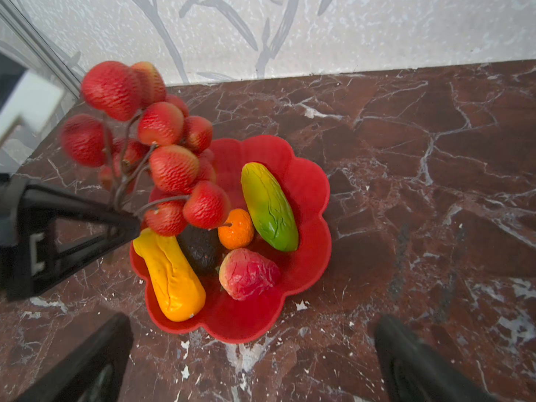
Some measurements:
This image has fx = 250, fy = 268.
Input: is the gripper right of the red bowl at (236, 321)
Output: Yes.
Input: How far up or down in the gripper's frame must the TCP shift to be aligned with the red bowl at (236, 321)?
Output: 14.3 centimetres down.
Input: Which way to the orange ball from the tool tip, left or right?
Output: Left.
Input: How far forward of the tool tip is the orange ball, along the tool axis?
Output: 18.4 centimetres.
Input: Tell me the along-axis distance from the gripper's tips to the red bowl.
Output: 10.3 centimetres.
